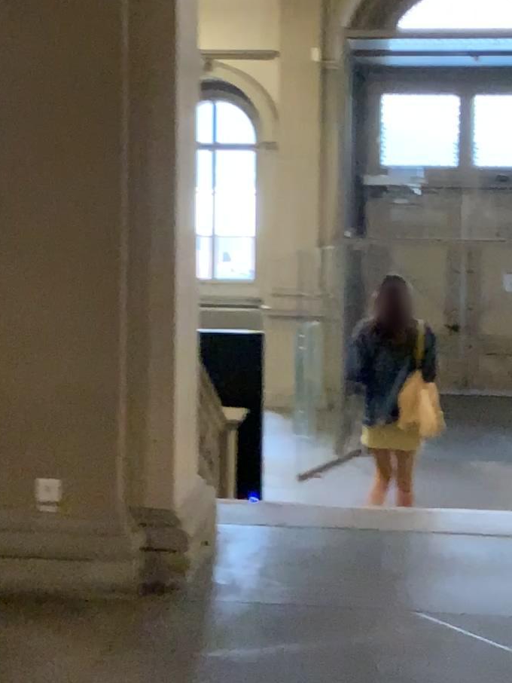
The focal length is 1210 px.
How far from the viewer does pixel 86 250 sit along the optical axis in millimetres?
4587

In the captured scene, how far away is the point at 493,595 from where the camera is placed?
15.0 ft

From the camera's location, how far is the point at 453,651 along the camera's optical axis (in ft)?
13.3

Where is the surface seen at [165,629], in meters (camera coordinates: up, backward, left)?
(-0.99, -4.25, 0.31)

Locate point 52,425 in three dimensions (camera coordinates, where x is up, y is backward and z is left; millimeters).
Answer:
(-319, -4674, 777)

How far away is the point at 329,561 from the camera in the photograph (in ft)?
16.3

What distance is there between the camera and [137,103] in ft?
15.0

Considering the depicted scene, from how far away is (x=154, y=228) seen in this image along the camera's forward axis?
4671mm

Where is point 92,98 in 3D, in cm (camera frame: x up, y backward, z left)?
(92, -450, 62)

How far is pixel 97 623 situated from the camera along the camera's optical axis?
14.2ft

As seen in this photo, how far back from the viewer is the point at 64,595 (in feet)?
15.0

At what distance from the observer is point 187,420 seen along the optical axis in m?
4.96
